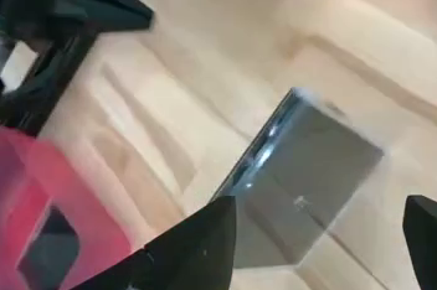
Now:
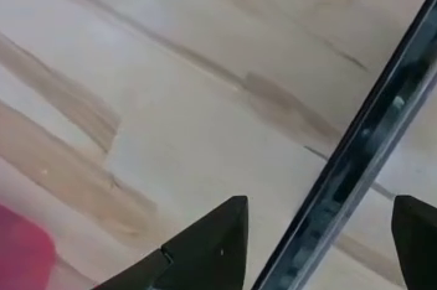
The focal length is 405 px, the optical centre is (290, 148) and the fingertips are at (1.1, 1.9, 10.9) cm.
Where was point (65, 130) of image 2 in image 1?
[164, 175]
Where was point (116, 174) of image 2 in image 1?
[184, 208]
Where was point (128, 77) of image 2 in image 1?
[209, 147]
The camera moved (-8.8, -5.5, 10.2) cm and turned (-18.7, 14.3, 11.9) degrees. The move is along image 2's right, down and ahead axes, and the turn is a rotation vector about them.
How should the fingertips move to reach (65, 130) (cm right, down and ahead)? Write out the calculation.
Same point in image 1: (164, 175)
Lens distortion: small
Without the rotation = (164, 175) rotated by (18.7, -14.3, -11.9) degrees = (32, 77)
Disparity in y = 77 - 130 = -53 px
Pixels from centre = 77 - 148 = -71 px
Depth = (focal length * move down - pixels from centre * move ahead) / disparity = (405 * (-5.5) - (-71) * 10.2) / (-53) = (-2227.5 - (-724.2)) / (-53) = -1503.3 / (-53) = 28.4 cm
Right of the camera ≈ -15.9 cm
Down from the camera ≈ -1.3 cm
From the fingertips = (right, down, depth) - fingertips = (-15.9, -1.3, 28.4) - (1.1, 1.9, 10.9) = (-17.0, -3.2, 17.5) cm
Between the fingers? no
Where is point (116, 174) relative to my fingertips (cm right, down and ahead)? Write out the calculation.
Same point in image 1: (184, 208)
Lens distortion: small
Without the rotation = (184, 208) rotated by (18.7, -14.3, -11.9) degrees = (69, 108)
Disparity in y = 108 - 174 = -66 px
Pixels from centre = 108 - 148 = -40 px
Depth = (focal length * move down - pixels from centre * move ahead) / disparity = (405 * (-5.5) - (-40) * 10.2) / (-66) = (-2227.5 - (-408)) / (-66) = -1819.5 / (-66) = 27.6 cm
Right of the camera = (x - centre x) * depth / focal length = (116 - 290) * 27.6 / 405 = -11.9 cm
Down from the camera = (y - centre y) * depth / focal length = (174 - 148) * 27.6 / 405 = 1.8 cm
From the fingertips = (right, down, depth) - fingertips = (-11.9, 1.8, 27.6) - (1.1, 1.9, 10.9) = (-13.0, -0.1, 16.7) cm
Between the fingers? no
